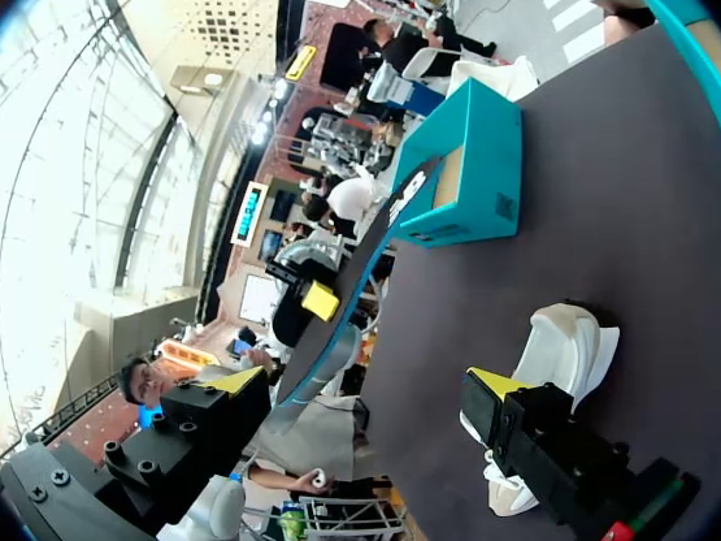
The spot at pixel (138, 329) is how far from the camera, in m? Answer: around 4.288m
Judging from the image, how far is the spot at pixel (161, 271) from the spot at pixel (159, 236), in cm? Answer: around 91.5cm
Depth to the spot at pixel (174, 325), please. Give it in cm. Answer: around 576.6cm
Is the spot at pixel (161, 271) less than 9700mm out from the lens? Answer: yes
